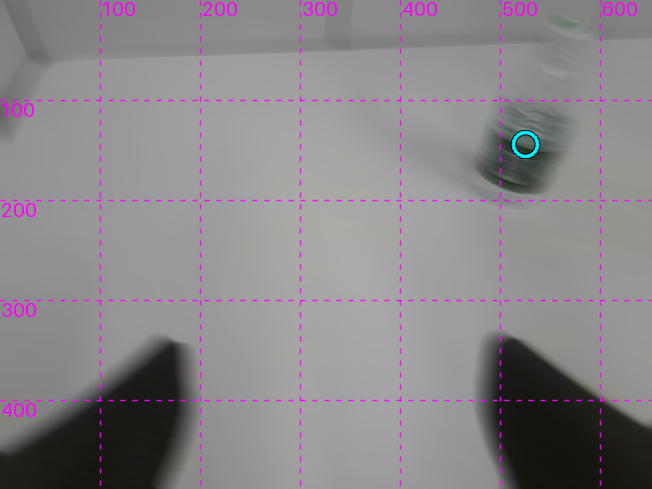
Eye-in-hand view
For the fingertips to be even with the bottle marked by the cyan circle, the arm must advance 13.7 inches.
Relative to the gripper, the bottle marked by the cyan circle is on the right.
